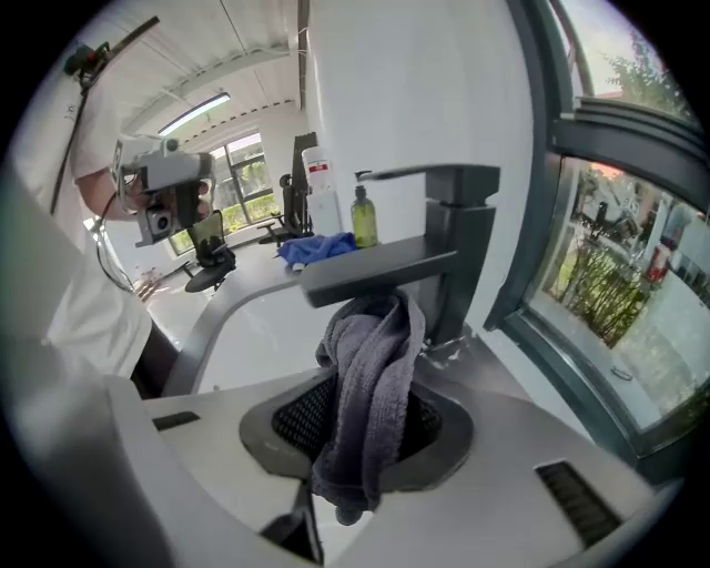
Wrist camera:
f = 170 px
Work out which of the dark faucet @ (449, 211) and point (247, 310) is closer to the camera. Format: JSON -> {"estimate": "dark faucet @ (449, 211)"}
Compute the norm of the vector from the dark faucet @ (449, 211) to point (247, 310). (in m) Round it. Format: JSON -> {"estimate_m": 0.37}
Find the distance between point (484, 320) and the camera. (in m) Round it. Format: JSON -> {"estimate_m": 0.50}
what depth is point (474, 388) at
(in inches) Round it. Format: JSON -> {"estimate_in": 5}
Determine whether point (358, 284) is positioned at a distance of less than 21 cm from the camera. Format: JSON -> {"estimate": true}
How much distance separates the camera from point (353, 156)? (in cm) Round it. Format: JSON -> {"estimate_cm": 75}
